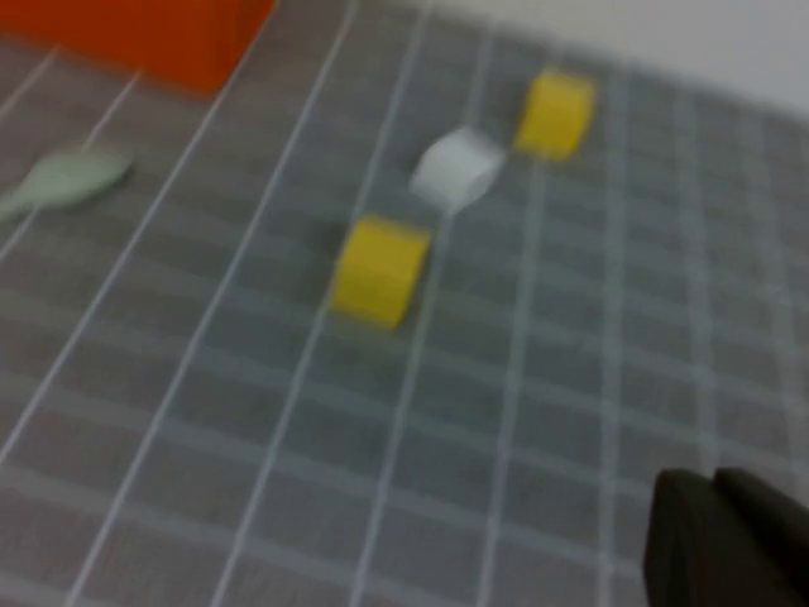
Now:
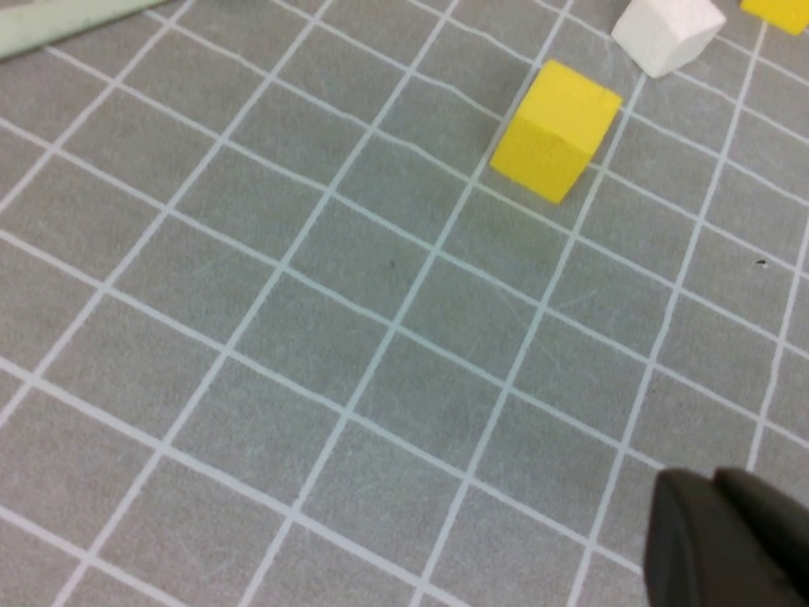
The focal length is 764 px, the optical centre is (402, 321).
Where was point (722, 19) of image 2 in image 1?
[496, 160]
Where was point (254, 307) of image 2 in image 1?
[130, 480]
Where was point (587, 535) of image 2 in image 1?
out of view
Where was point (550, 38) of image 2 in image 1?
[361, 197]
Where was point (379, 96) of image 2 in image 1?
[220, 270]
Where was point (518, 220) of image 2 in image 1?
[363, 352]
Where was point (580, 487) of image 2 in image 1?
[461, 578]
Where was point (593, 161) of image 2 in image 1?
[417, 291]
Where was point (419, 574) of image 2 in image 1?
out of view
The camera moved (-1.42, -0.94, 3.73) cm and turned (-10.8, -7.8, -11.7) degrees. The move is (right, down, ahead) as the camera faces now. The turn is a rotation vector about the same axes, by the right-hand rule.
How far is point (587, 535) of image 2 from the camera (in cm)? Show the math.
Match in image 1: out of view, so can't triangulate
Estimated depth ≈ 27.6 cm
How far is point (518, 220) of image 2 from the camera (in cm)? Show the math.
Match in image 1: (363, 352)
Lens distortion: small
With the camera's turn undone = (363, 352) rotated by (10.8, 7.8, 11.7) degrees = (476, 210)
Disparity in x = 476 - 518 = -42 px
Pixels from centre = 476 - 402 = 74 px
Depth = (focal length × move right - pixels from centre × move ahead) / disparity = (764 × (-1.42) - 74 × 3.73) / (-42) = (-1084.88 - 276.02) / (-42) = -1360.9 / (-42) = 32.4 cm
